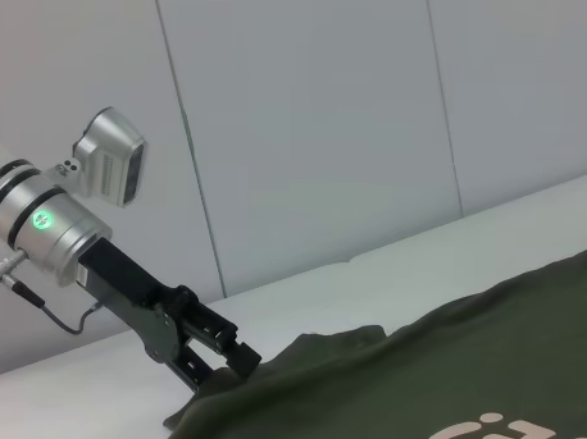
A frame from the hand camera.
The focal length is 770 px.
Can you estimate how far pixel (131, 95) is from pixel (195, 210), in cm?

Approximately 15.8 cm.

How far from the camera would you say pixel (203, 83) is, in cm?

Approximately 96.3 cm.

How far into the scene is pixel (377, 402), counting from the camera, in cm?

Approximately 54.7 cm.

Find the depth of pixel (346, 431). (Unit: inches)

Approximately 20.1 in.

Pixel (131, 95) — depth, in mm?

Approximately 922 mm.

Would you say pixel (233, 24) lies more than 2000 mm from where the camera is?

No.

